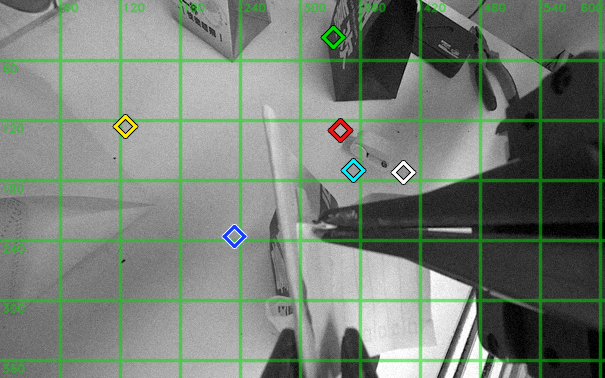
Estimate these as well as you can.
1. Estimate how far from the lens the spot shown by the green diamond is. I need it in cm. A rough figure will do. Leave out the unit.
42
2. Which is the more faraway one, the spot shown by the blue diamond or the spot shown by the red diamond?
spot shown by the red diamond
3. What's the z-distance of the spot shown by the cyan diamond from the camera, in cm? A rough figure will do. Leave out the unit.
39
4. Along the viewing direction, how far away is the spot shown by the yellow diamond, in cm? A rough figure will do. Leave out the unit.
39
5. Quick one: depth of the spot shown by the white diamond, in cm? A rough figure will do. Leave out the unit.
39
